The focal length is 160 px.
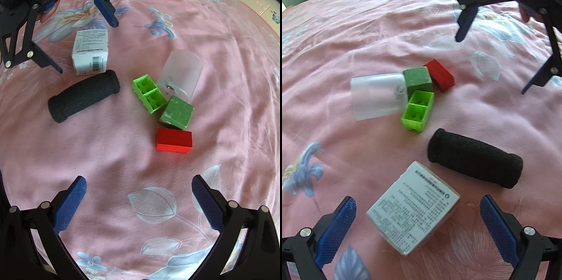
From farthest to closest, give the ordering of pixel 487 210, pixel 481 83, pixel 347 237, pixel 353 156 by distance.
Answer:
pixel 481 83 → pixel 353 156 → pixel 347 237 → pixel 487 210

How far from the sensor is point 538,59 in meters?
0.214

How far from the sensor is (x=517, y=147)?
161mm

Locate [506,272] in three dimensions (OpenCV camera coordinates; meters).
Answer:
(0.086, 0.129, 0.105)

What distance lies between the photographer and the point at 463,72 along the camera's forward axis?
208mm

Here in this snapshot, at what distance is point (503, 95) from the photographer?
0.633 feet

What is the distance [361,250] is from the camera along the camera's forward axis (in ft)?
0.402

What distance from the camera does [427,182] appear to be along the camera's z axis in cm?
11.1

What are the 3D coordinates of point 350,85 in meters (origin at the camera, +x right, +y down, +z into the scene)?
(-0.098, -0.076, 0.203)

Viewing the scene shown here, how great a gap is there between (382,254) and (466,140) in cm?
13.0

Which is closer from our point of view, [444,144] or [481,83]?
[444,144]

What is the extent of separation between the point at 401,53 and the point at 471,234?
25.1 centimetres

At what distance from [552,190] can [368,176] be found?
202 millimetres

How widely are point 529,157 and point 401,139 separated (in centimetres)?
14.4

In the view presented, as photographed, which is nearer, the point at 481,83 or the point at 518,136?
the point at 518,136

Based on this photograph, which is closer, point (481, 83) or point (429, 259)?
point (429, 259)

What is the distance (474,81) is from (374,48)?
0.557 feet

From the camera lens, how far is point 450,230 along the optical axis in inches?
5.15

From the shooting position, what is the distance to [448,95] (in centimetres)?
19.6

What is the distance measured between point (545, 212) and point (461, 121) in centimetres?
14.0

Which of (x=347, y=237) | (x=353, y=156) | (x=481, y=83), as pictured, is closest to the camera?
(x=347, y=237)

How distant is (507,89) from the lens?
0.196m

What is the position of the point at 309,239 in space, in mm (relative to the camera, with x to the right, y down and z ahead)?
(-57, 49, 56)
